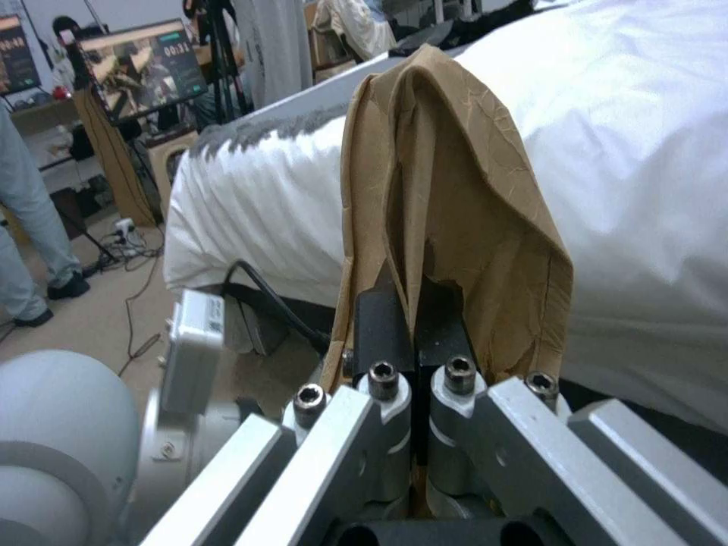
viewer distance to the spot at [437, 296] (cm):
12
